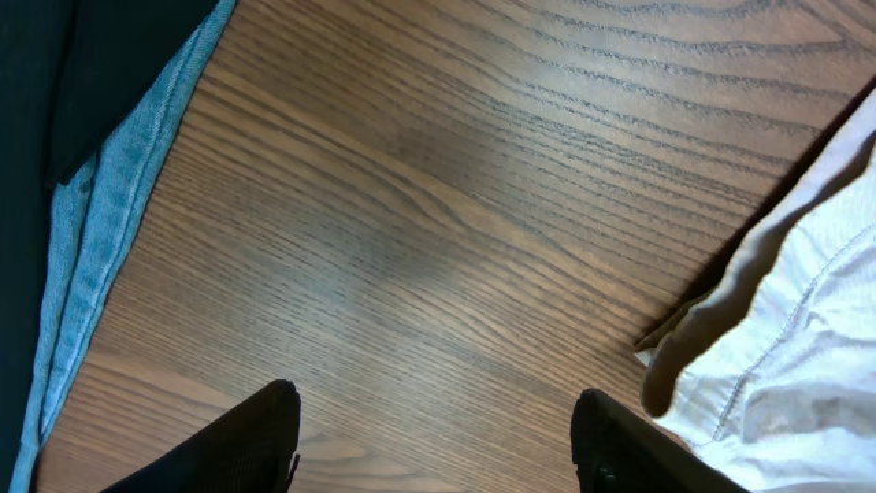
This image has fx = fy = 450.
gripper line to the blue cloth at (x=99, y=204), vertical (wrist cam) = up: 0.3 cm
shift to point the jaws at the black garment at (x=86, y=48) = left: 13.1 cm / up: 6.7 cm
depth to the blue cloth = 19.7 cm
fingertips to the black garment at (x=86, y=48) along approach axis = 10.9 cm
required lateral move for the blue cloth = left
